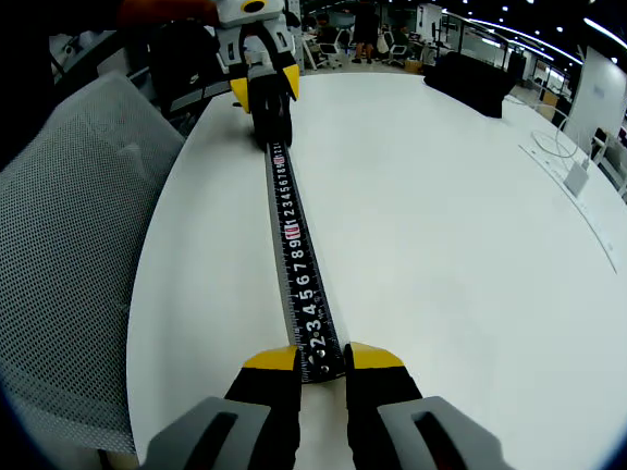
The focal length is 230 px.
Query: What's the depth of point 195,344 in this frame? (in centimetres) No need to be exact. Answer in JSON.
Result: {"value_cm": 13}
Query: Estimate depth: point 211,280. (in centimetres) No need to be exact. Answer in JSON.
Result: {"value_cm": 16}
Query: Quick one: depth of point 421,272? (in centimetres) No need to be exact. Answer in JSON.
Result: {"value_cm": 15}
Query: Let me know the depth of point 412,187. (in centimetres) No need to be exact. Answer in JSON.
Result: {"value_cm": 21}
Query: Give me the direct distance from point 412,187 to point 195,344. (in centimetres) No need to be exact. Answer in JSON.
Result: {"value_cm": 23}
